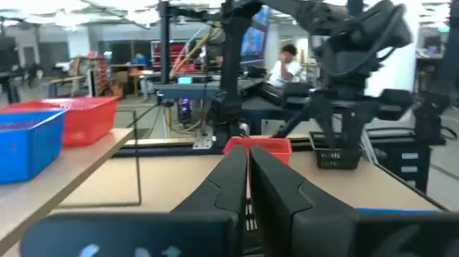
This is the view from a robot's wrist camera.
Q1. On which side, left or right, of the fingers is the red basket at 89,115?
A1. Left

Q2. Exercise: find the lateral displacement from the fingertips to the blue basket at 7,144. A rough figure will do.
A2. 9 in left

Q3. If the end effector travels 5.1 in straight along where it's pointed, does it stop short of the red basket at 89,115? Reply YES or NO.
A3. YES

Q4. if the hand moves 10 in straight ahead, does it still fall short of the blue basket at 7,144
Reply YES or NO.
A4. NO

